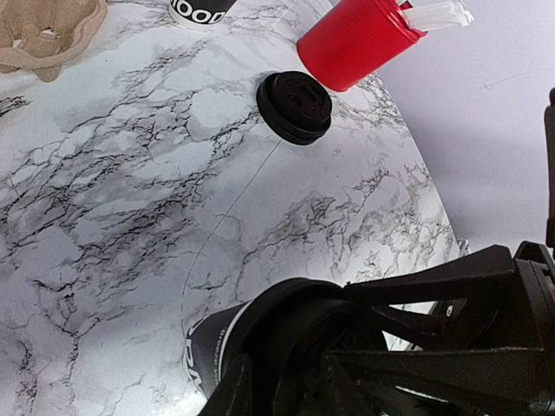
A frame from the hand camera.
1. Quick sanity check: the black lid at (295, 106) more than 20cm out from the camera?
yes
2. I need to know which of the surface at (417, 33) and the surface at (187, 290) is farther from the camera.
the surface at (417, 33)
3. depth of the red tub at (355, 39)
around 30.7cm
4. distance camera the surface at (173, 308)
around 18.8cm
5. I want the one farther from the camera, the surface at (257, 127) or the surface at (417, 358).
the surface at (257, 127)
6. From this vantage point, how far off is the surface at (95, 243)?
around 16.8cm
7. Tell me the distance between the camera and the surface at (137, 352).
around 16.4cm
